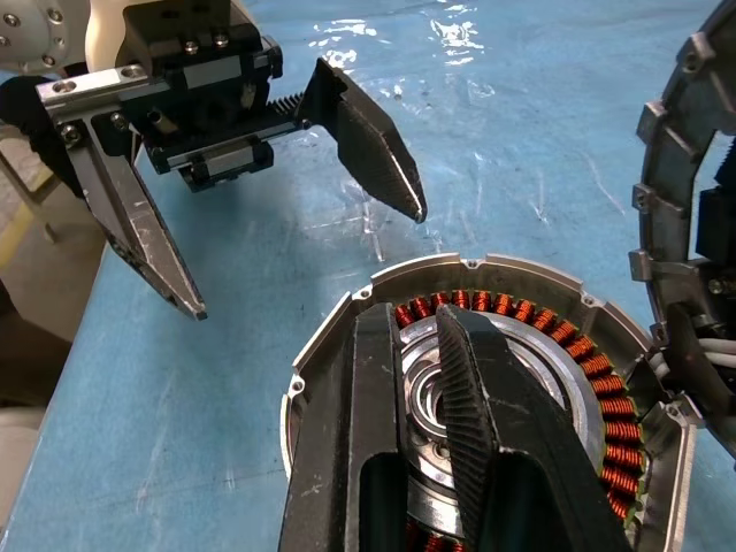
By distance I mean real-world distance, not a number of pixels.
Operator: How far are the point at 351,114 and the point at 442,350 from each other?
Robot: 0.096 metres
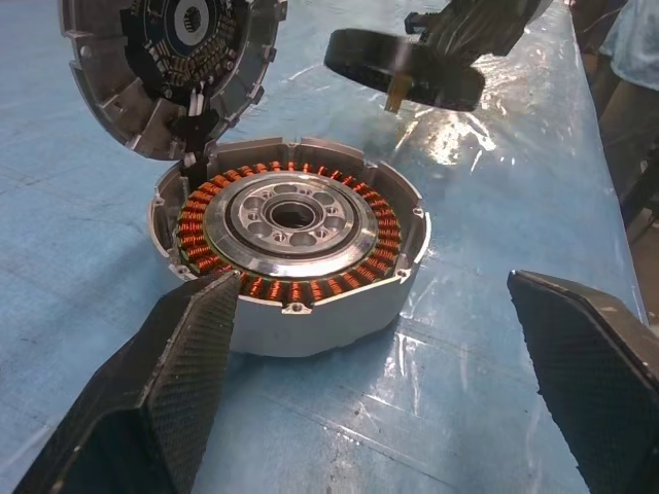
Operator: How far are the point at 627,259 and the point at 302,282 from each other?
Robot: 0.170 metres
